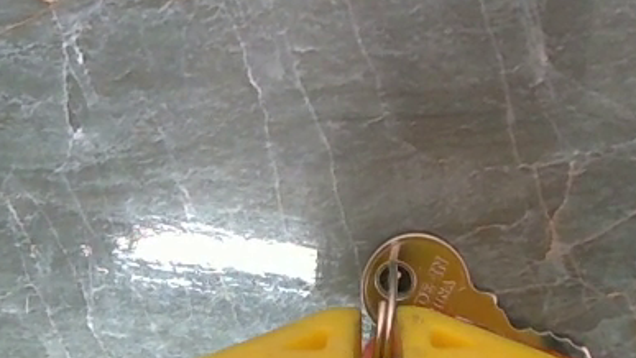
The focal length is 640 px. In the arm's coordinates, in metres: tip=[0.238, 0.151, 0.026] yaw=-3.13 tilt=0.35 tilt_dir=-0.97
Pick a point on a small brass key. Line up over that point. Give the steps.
Small brass key: at (416, 283)
Where the gripper would land: (395, 296)
Error right in the picture ≈ 0.004 m
Error up in the picture ≈ 0.003 m
Picture right, in the arm's axes = (cos(yaw), sin(yaw)) = (cos(-3.13), sin(-3.13)) = (-1.000, -0.012)
Picture up, in the arm's axes = (-sin(yaw), cos(yaw)) = (0.012, -1.000)
Move = error right × picture right + error up × picture up = 0.004 × (-1.000, -0.012) + 0.003 × (0.012, -1.000) = (-0.004, -0.003) m
Target = tip + move = (0.238, 0.151) + (-0.004, -0.003) = (0.234, 0.148) m
Length of the move = √((-0.004)² + (-0.003)²) = 0.005 m
Lined up to begin with (within 0.02 m)? 0.005 < 0.02, so yes
